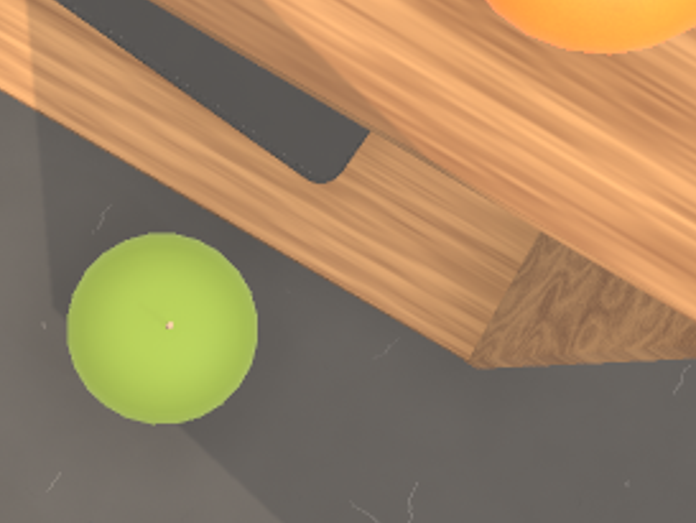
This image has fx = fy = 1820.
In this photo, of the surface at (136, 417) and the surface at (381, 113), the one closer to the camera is the surface at (381, 113).
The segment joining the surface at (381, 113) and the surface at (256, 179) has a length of 0.292 m.
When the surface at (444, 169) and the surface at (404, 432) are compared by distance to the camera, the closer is the surface at (444, 169).
